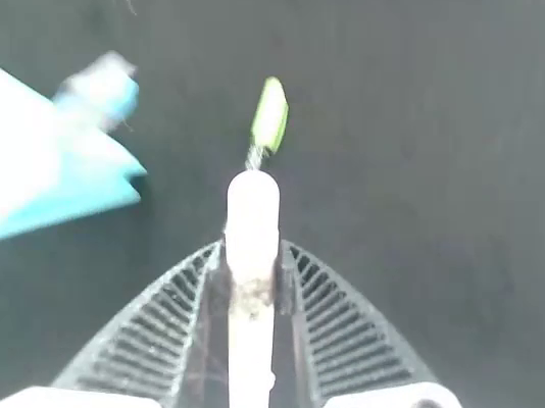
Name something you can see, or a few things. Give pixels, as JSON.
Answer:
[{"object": "white pen", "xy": [252, 202]}]

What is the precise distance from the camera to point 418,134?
344mm

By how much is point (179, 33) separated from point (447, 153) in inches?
8.66

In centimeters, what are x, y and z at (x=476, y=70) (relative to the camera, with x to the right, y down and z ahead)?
(16.4, -10.8, 36.4)

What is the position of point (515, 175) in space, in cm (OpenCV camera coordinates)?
(18.4, -2.1, 34.0)

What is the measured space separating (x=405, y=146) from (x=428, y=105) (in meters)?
0.04

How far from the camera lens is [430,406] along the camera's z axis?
0.08 meters

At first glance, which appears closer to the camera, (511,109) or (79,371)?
(79,371)

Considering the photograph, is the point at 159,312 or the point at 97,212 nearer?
the point at 159,312

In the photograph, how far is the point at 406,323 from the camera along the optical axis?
0.31 meters

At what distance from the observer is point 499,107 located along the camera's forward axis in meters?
0.36

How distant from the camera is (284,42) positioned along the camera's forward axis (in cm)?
35.4

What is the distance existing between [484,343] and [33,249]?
299 millimetres

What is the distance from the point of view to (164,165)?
31.8cm

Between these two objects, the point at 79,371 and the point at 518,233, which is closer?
the point at 79,371

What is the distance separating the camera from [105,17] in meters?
0.34

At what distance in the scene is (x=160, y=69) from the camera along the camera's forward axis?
0.34 m

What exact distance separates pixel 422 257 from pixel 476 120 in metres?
0.12
